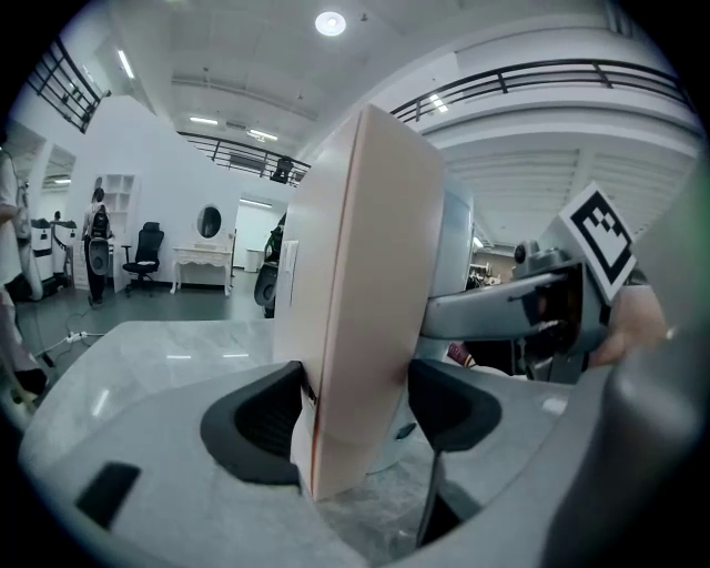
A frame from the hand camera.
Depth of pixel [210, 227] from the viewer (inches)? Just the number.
94
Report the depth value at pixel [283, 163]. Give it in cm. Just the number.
420
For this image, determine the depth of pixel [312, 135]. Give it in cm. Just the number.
515
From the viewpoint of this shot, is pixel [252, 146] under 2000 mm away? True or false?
False.
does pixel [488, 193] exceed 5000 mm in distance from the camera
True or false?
False.
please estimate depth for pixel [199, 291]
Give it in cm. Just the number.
230
